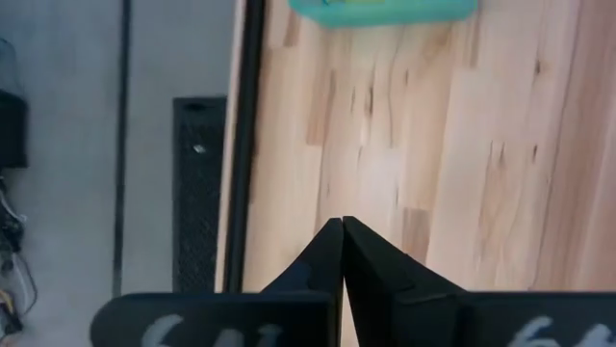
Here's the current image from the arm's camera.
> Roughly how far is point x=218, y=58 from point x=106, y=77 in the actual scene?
77.7cm
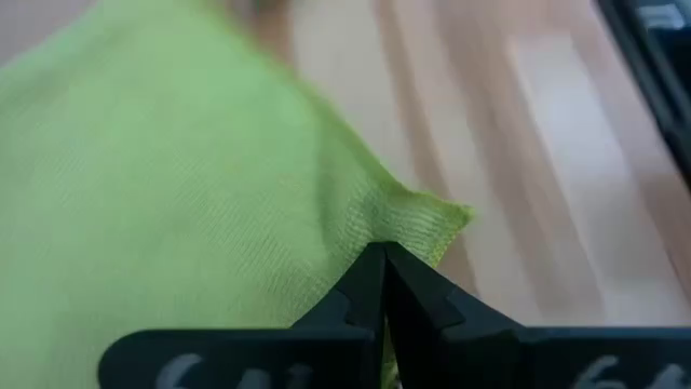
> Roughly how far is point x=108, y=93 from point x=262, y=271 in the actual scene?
8.3cm
